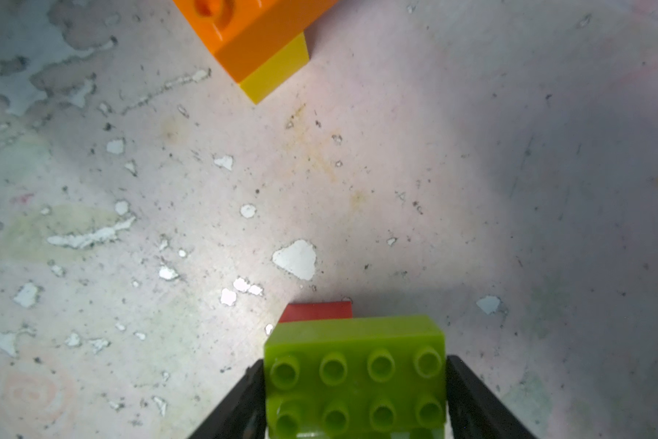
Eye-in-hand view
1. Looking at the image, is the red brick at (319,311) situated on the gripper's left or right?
For alignment with the red brick at (319,311), the direction of travel is left.
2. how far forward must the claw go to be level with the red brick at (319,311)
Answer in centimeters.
To be level with the red brick at (319,311), the gripper must still advance 2.5 centimeters.
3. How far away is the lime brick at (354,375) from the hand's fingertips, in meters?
From the end effector fingertips to the lime brick at (354,375) it is 0.010 meters.
